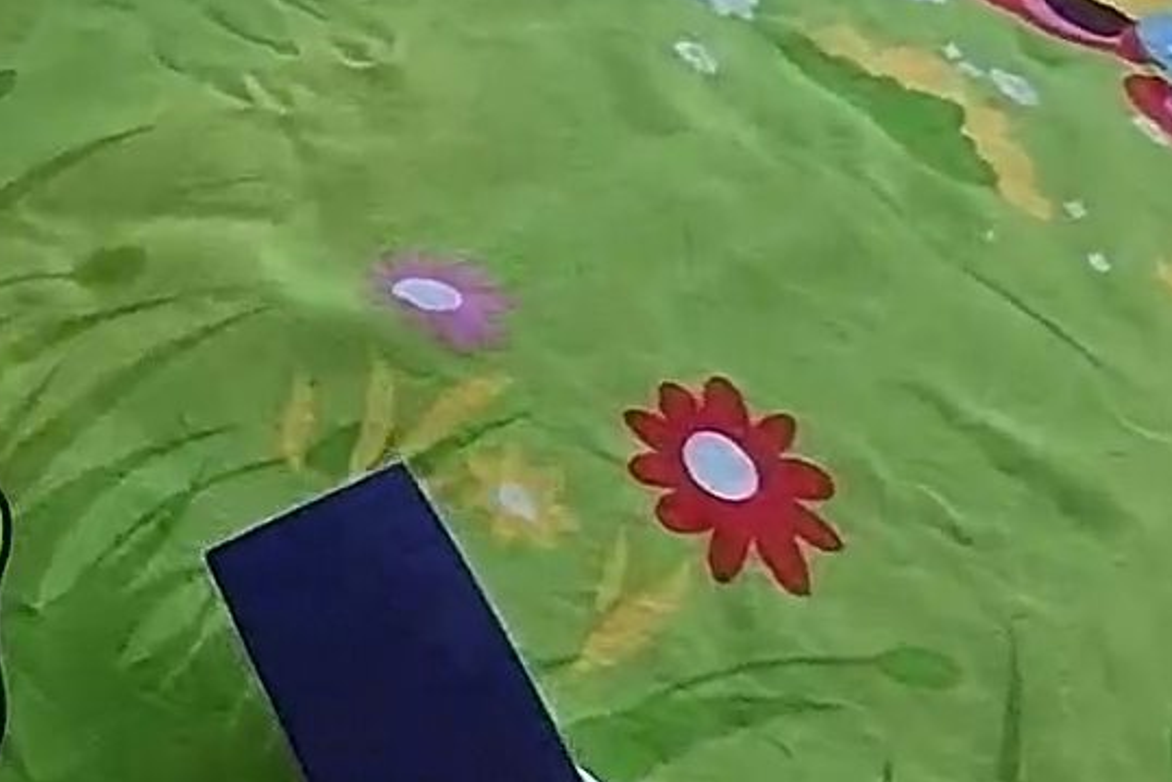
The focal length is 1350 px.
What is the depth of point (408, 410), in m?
0.218
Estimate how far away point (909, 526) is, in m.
0.218
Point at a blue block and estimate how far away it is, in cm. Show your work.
Position in the image: (434, 761)
Endpoints: (289, 742), (508, 639)
Span in pixels = √((508 - 289)² + (742 - 639)²) = 242 px
Real span ≈ 2.7 cm
Depth = focal length · real span / span in pixels = 1350 · 2.7 / 242 = 15.1 cm
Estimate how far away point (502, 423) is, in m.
0.219
